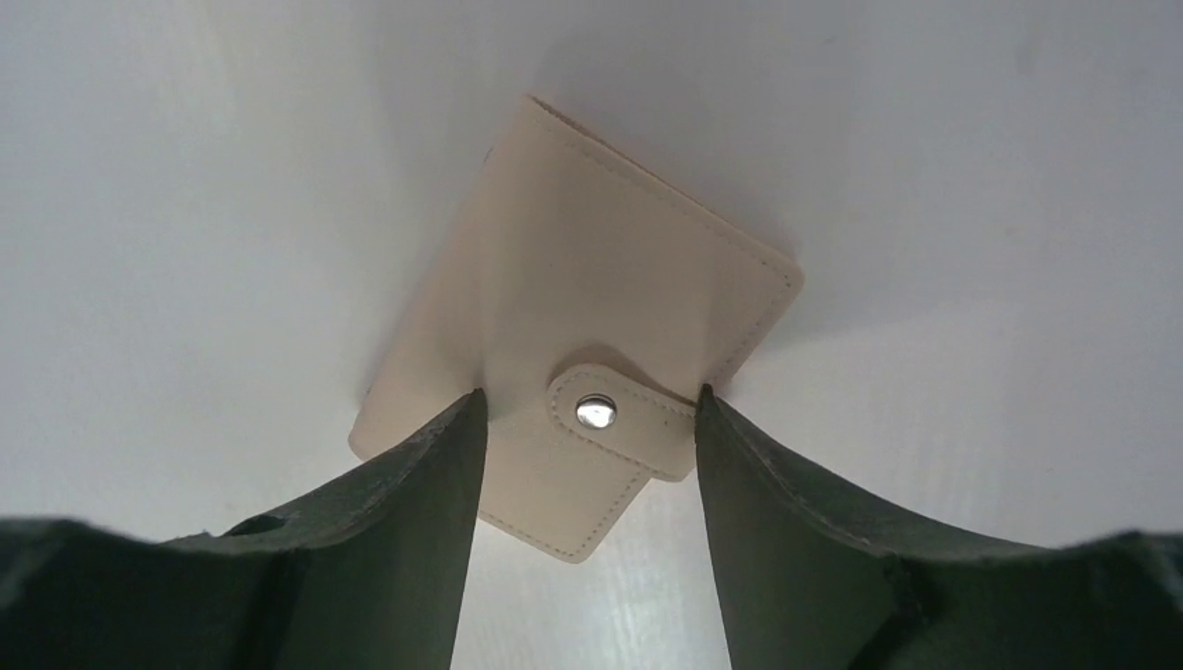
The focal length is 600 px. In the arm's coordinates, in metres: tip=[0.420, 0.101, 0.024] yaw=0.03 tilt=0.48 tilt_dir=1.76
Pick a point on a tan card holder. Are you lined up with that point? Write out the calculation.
Tan card holder: at (586, 279)
Where the gripper would land: (591, 397)
Offset right in the picture ≈ -0.002 m
Offset up in the picture ≈ 0.030 m
Picture right, in the arm's axes = (cos(yaw), sin(yaw)) = (cos(0.03), sin(0.03)) = (1.000, 0.030)
Picture up, in the arm's axes = (-sin(yaw), cos(yaw)) = (-0.030, 1.000)
Move = offset right × picture right + offset up × picture up = -0.002 × (1.000, 0.030) + 0.030 × (-0.030, 1.000) = (-0.003, 0.030) m
Target = tip + move = (0.420, 0.101) + (-0.003, 0.030) = (0.417, 0.131) m
Distance to move = √((-0.003)² + 0.030²) = 0.030 m
Lined up (within 0.02 m)? 0.030 ≥ 0.02, so no
